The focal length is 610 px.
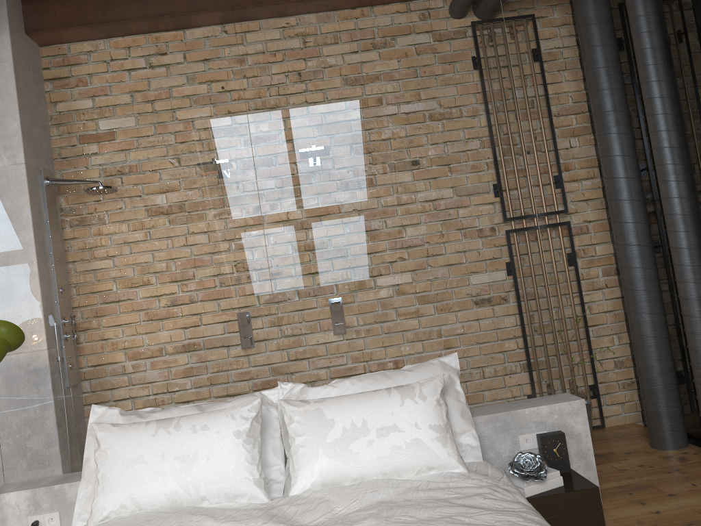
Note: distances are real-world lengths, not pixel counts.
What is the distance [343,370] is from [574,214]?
2185 millimetres

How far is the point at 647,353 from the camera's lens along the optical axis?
3.53 m

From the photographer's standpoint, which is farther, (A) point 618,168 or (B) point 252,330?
(A) point 618,168

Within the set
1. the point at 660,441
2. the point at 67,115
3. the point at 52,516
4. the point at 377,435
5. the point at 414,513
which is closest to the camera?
the point at 414,513

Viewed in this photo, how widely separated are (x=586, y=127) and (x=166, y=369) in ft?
10.6

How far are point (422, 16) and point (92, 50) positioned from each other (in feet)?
5.62

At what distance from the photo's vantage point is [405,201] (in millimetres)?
3127

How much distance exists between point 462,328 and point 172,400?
1.50m

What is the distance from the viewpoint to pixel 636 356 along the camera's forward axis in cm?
360

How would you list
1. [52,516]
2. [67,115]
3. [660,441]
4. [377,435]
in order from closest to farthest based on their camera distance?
[377,435]
[52,516]
[67,115]
[660,441]

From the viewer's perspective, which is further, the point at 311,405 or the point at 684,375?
the point at 684,375

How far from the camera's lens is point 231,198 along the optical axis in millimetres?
3086

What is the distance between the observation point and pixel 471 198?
124 inches

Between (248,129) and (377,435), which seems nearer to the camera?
(377,435)

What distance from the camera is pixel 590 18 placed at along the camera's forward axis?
364 centimetres

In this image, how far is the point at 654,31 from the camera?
312 centimetres

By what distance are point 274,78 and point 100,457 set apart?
1965 mm

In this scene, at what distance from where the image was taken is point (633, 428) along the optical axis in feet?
13.3

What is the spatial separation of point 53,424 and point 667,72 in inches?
140

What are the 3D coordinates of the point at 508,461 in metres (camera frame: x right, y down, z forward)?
(0.74, 0.94, 2.86)

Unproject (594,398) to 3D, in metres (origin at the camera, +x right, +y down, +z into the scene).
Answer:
(1.64, 0.91, 4.08)

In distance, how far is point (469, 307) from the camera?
3.11 meters

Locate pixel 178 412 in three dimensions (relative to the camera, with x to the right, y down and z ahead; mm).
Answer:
(-767, 666, 2704)
